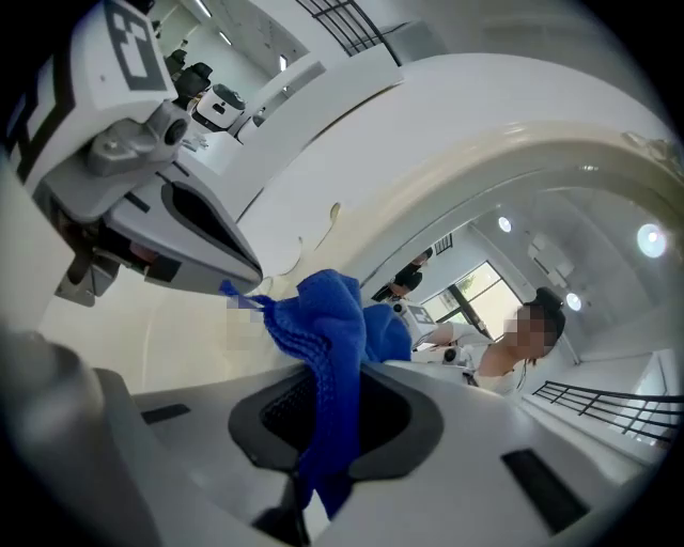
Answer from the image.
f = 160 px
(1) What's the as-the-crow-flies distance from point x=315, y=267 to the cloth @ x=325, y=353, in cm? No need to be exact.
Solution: 9 centimetres.
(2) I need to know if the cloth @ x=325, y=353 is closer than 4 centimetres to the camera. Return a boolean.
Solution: False
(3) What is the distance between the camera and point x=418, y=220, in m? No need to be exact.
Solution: 0.13 metres.
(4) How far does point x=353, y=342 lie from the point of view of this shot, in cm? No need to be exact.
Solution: 9 centimetres.
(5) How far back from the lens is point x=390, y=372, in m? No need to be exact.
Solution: 0.08 metres.
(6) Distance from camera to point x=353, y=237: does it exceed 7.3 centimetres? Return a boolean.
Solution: True
